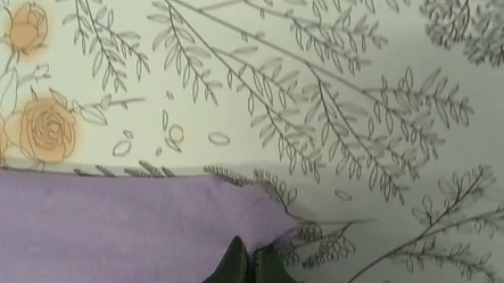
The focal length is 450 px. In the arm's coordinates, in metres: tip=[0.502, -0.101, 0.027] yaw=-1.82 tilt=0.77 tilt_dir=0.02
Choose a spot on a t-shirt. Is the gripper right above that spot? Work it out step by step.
T-shirt: pixel (41, 218)
Going straight down, the gripper lands at: (259, 238)
Gap right in the picture ≈ -0.092 m
Gap up in the picture ≈ 0.002 m
Picture right, in the arm's axes = (cos(yaw), sin(yaw)) = (cos(-1.82), sin(-1.82)) = (-0.247, -0.969)
Picture up, in the arm's axes = (-sin(yaw), cos(yaw)) = (0.969, -0.247)
Move = gap right × picture right + gap up × picture up = -0.092 × (-0.247, -0.969) + 0.002 × (0.969, -0.247) = (0.025, 0.089) m
New position = tip + move = (0.502, -0.101) + (0.025, 0.089) = (0.527, -0.012) m
Distance to move = √(0.025² + 0.089²) = 0.092 m
Lined up (within 0.02 m)? 0.092 ≥ 0.02, so no
